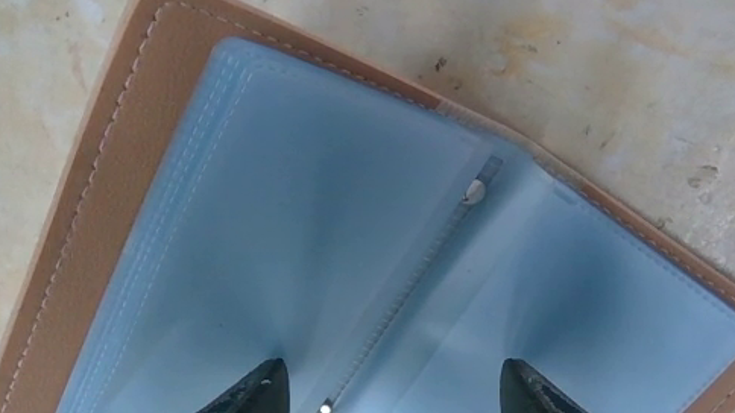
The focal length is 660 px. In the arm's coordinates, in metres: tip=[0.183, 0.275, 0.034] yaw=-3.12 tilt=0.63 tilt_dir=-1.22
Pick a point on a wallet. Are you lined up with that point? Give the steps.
Wallet: pixel (310, 219)
Where the gripper would land if lowered vertically: (406, 351)
Gap right in the image ~ -0.011 m
Gap up in the image ~ 0.038 m
Image right, in the arm's axes = (cos(yaw), sin(yaw)) = (cos(-3.12), sin(-3.12)) = (-1.000, -0.022)
Image up, in the arm's axes = (-sin(yaw), cos(yaw)) = (0.022, -1.000)
Move = gap right * image right + gap up * image up = -0.011 * (-1.000, -0.022) + 0.038 * (0.022, -1.000) = (0.012, -0.038) m
New position = tip + move = (0.183, 0.275) + (0.012, -0.038) = (0.195, 0.237) m
Distance to move = sqrt(0.012**2 + (-0.038)**2) = 0.040 m
Lined up (within 0.02 m)? 0.040 >= 0.02, so no
